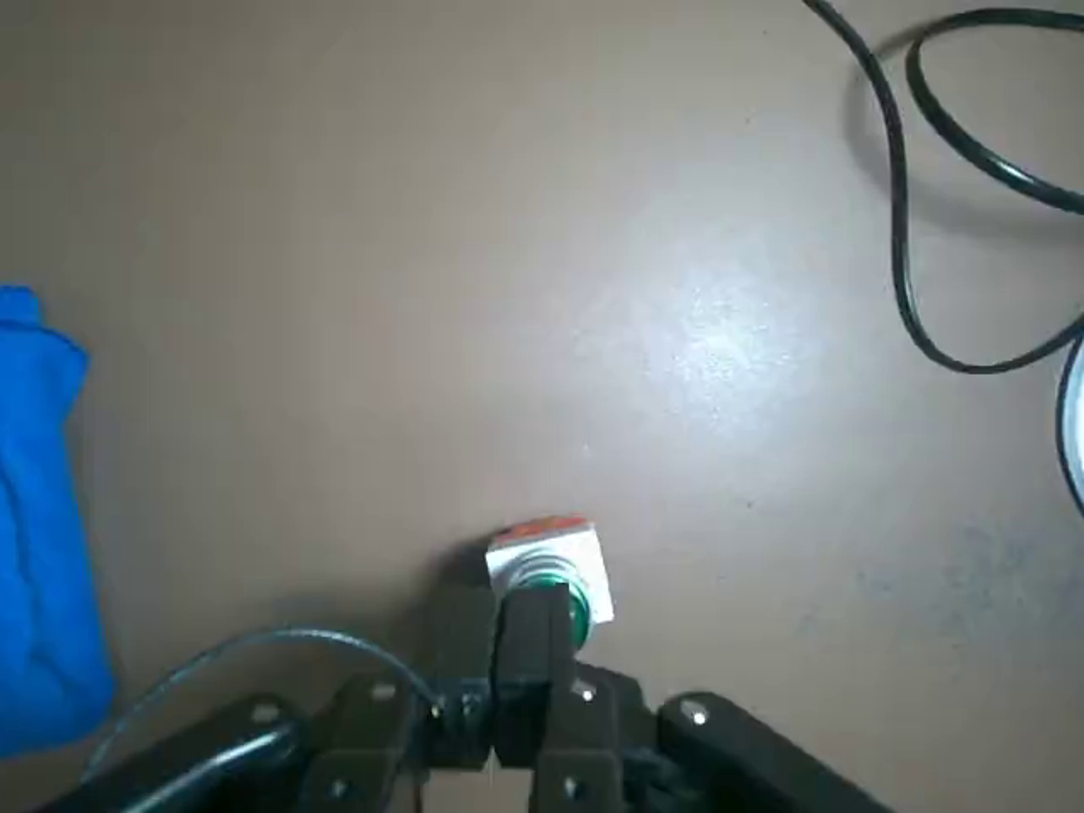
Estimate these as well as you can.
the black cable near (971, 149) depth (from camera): 0.191m
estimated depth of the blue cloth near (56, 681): 0.241m
